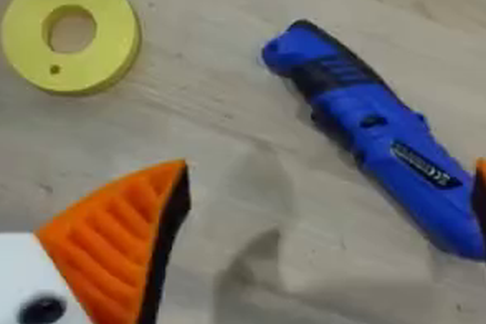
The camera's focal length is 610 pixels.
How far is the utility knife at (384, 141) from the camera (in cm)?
40.9
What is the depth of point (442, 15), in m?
0.456
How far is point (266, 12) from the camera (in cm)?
44.5
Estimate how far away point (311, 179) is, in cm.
42.1
